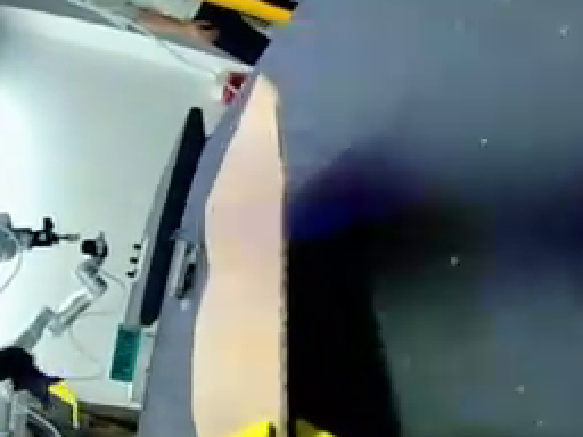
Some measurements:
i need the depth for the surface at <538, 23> Close to 12.2 cm.
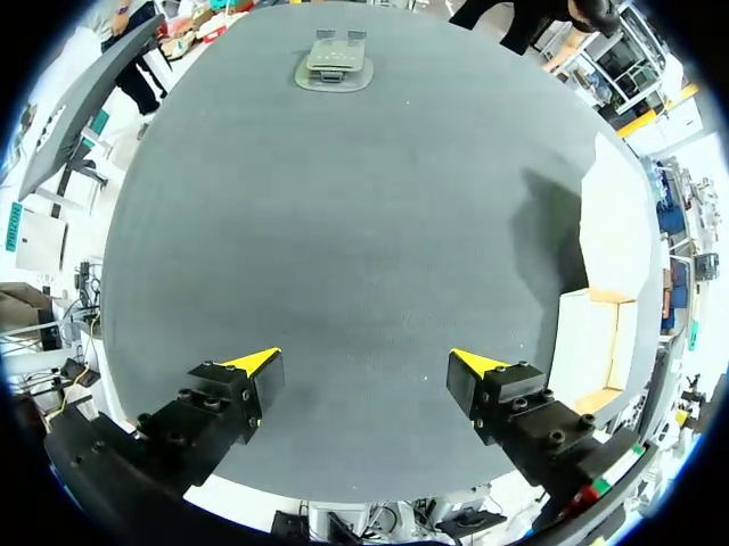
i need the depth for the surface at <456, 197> Close to 19.2 cm.
